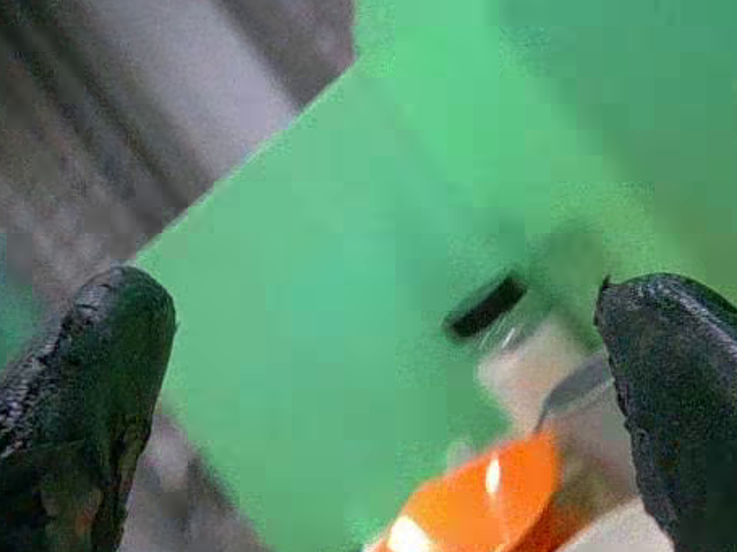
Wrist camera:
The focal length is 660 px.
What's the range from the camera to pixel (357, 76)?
about 32.6 inches

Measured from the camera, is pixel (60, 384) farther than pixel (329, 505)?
no

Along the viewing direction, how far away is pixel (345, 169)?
about 32.8 inches

